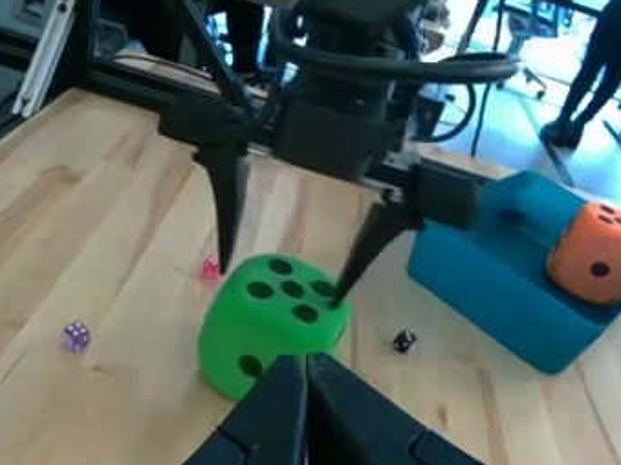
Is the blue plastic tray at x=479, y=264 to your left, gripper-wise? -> nope
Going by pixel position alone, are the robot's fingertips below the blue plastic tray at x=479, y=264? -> Yep.
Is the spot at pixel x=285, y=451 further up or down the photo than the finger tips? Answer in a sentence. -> In the photo, the spot at pixel x=285, y=451 appears further down.
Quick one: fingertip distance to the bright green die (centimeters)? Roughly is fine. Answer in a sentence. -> The bright green die is 25 centimetres away.
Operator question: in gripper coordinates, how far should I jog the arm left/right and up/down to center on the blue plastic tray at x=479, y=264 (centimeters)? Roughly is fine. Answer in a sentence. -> It's 18 centimetres right and 11 centimetres down in the gripper's frame.
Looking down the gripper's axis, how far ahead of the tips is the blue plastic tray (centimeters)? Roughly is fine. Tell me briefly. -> 39 centimetres ahead.
